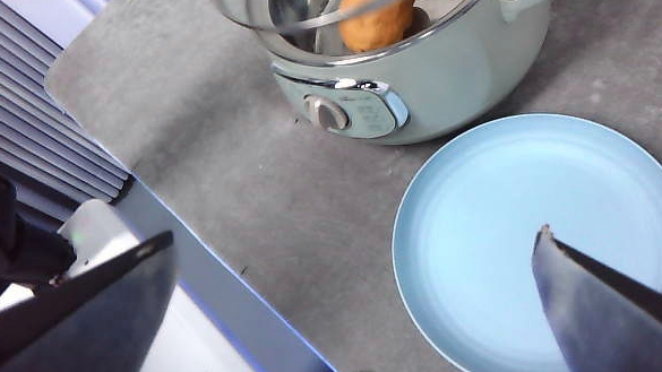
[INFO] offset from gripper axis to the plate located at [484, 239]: 9.8 cm to the right / 13.5 cm down
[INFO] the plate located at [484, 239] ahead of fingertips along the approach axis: 22.2 cm
